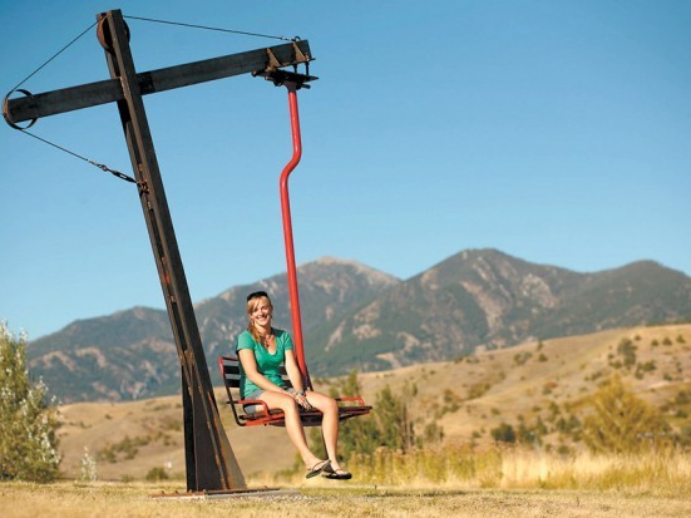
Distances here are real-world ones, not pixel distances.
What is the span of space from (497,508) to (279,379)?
9.27 feet

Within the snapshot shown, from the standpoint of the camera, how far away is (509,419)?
2398 inches

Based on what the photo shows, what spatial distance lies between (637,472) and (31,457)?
1464 cm

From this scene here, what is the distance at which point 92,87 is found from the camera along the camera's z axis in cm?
1058

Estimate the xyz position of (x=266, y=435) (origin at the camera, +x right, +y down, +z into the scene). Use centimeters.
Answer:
(-509, 1138, 6239)

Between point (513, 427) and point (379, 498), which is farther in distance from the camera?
point (513, 427)

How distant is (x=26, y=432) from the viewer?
80.1 feet

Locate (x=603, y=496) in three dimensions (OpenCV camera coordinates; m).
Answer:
(3.67, 3.37, 13.72)

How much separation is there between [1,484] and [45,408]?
1313 centimetres

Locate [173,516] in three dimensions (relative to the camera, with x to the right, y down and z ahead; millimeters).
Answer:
(-1466, 2194, 8278)

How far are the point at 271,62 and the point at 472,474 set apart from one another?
1063cm

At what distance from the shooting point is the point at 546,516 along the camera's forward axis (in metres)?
10.2

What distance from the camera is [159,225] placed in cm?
1096

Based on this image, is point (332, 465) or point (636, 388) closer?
point (332, 465)

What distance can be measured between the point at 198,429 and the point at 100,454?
192 feet

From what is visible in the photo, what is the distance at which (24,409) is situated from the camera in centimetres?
2462

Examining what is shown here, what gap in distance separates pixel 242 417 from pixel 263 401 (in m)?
0.39

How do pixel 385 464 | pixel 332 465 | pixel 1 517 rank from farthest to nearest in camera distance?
pixel 385 464 > pixel 332 465 > pixel 1 517

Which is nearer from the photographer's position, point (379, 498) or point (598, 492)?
point (379, 498)

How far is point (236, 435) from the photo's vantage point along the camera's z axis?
6606 centimetres

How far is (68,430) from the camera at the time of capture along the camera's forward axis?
79.9 metres

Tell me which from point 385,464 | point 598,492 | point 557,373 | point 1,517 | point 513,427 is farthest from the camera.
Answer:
point 557,373

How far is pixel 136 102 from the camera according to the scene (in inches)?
433
